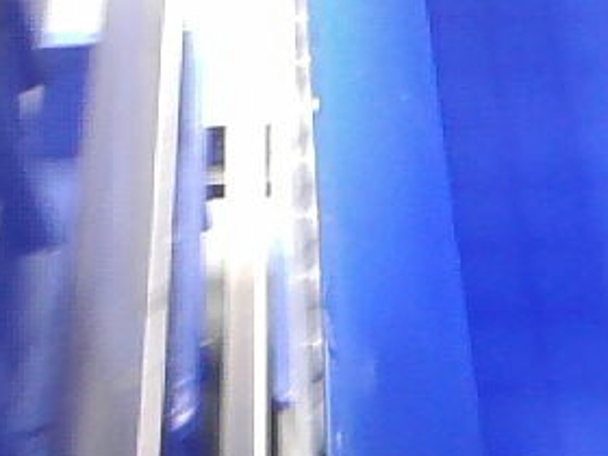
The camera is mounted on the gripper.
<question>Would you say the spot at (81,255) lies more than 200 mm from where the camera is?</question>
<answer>Yes.</answer>
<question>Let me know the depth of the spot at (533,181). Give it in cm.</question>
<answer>~31.5 cm.</answer>
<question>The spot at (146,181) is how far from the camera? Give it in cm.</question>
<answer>~42.7 cm.</answer>
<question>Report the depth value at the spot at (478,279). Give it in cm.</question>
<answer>~29.8 cm.</answer>
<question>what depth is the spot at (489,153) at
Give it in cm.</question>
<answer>~31.9 cm.</answer>
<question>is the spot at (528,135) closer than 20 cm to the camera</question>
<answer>No.</answer>
